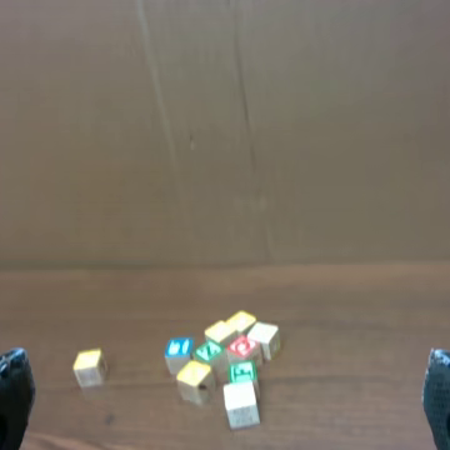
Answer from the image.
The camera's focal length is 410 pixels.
the pale block at (239,391) alignment move from the tool axis: Right 1.2 centimeters, down 25.8 centimeters.
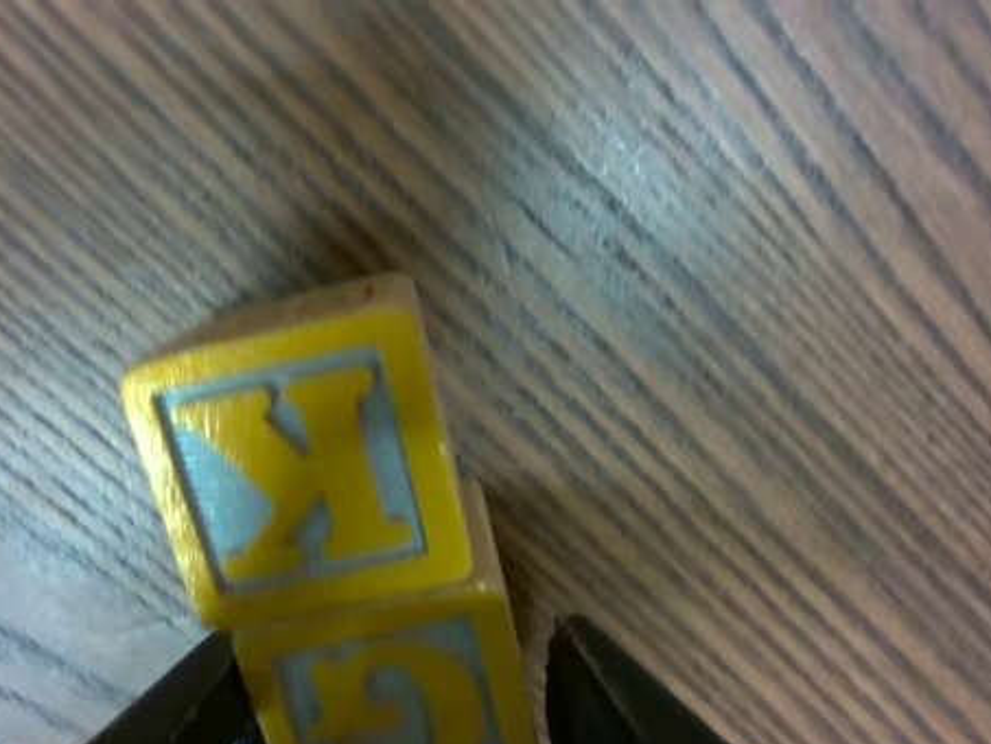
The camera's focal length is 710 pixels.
the yellow block at (287,425) alignment move from the tool axis: Left 1.1 centimeters, up 4.0 centimeters.
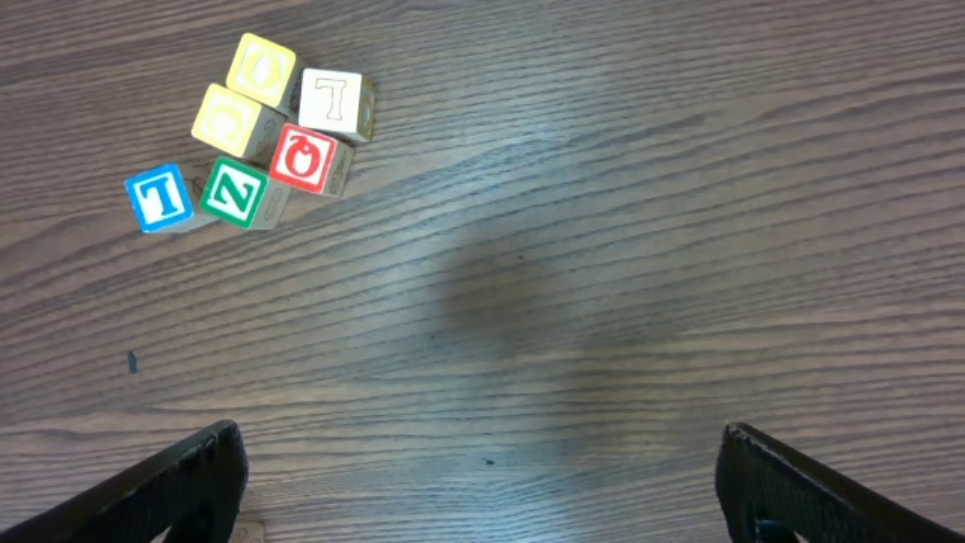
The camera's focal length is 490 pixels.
the pale block at (336,107) alignment move from the tool axis: Left 7.3 centimeters, up 4.3 centimeters.
